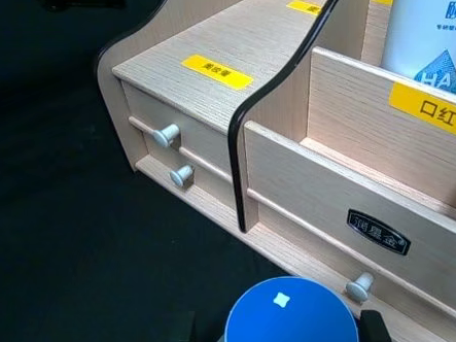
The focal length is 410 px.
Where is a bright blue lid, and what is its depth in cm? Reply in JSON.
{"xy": [289, 330], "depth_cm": 16.3}
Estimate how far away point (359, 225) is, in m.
0.183
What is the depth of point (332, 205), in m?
0.188
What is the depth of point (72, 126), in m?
0.350
